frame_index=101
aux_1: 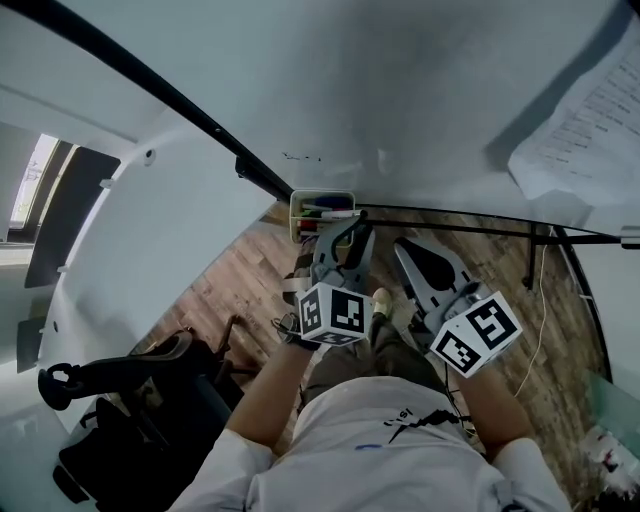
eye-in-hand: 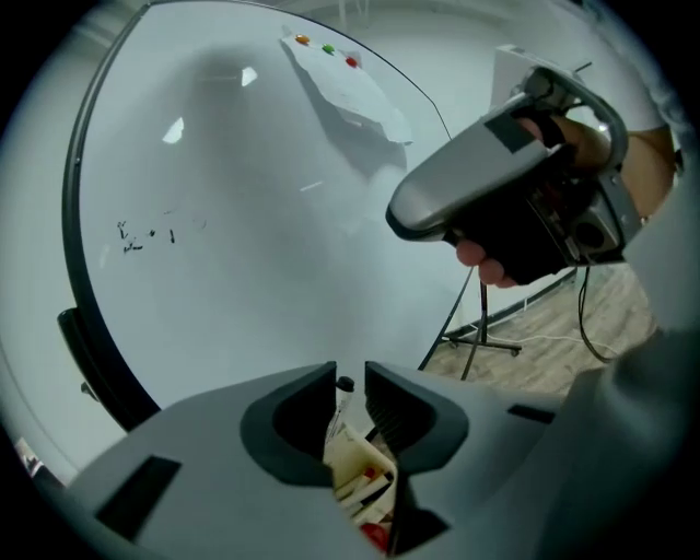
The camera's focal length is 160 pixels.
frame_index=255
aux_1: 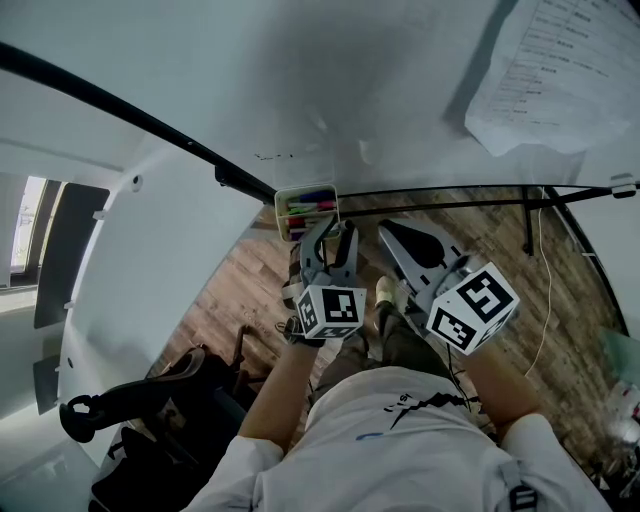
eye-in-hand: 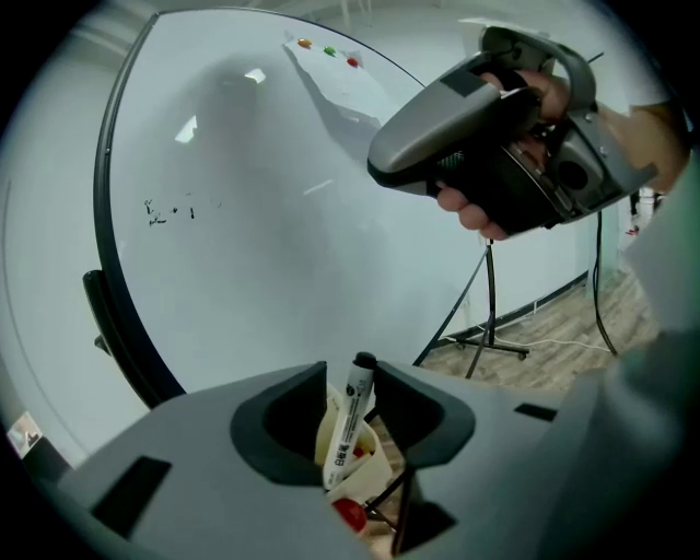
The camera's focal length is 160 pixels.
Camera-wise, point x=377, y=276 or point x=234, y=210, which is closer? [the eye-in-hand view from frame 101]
point x=234, y=210

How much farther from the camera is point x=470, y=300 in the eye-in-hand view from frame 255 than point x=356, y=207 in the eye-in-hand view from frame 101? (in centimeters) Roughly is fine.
104 centimetres

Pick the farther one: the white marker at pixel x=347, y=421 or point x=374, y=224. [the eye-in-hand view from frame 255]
point x=374, y=224

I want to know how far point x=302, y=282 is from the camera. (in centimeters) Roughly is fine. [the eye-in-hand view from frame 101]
14 centimetres

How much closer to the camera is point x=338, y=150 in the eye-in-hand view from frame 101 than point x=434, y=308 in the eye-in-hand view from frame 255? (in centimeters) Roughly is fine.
15 centimetres

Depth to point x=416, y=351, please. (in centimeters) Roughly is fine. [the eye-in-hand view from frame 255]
28 centimetres

